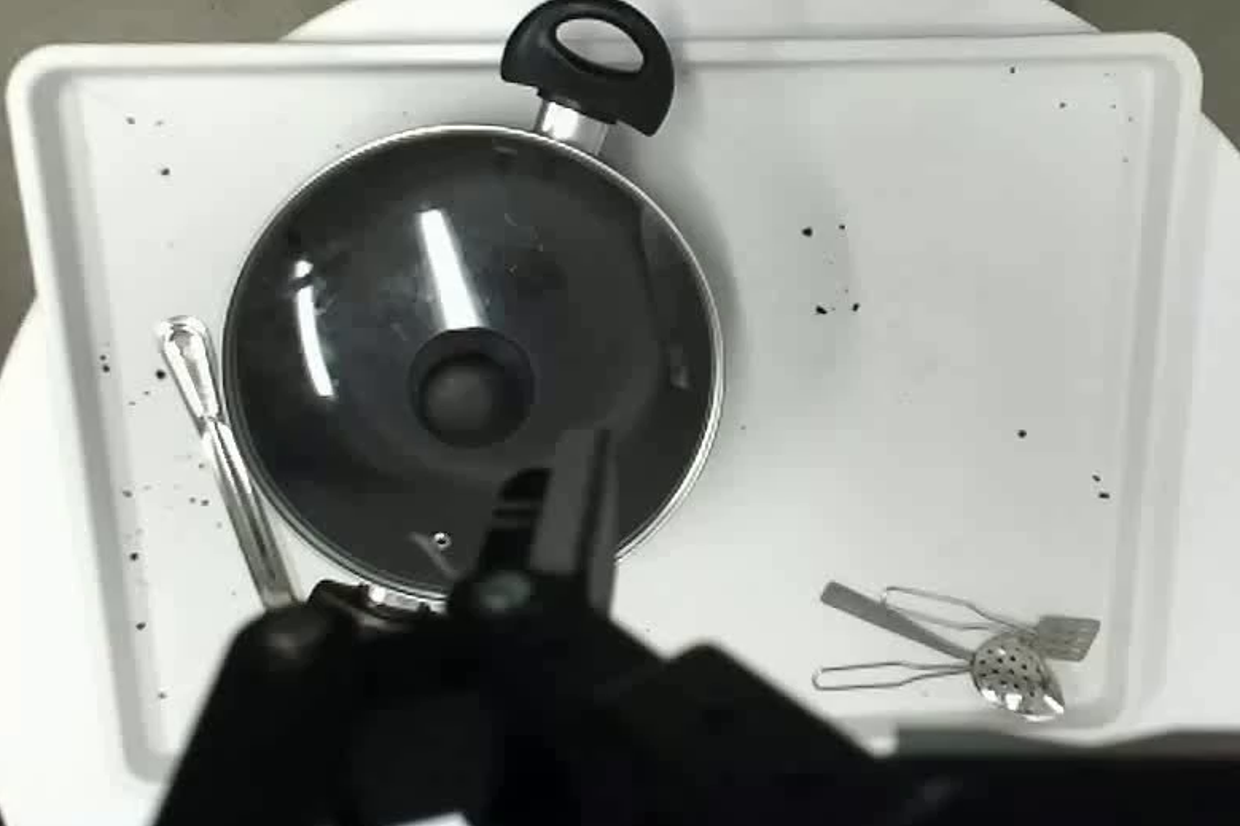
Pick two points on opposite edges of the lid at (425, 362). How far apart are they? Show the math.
Actual size ≈ 26.1 cm
Edge pixels: (234, 412), (706, 289)
Apparent size = √((706 - 234)² + (412 - 289)²) = 488 px
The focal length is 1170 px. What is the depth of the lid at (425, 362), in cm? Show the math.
Depth = focal length · actual size / apparent size = 1170 · 26.1 / 488 = 62.6 cm
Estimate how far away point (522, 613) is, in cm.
11.1
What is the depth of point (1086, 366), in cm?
71.8
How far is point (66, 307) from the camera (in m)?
0.68
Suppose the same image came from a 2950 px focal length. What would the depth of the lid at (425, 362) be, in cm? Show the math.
Depth = focal length · actual size / apparent size = 2950 · 26.1 / 488 = 157.8 cm
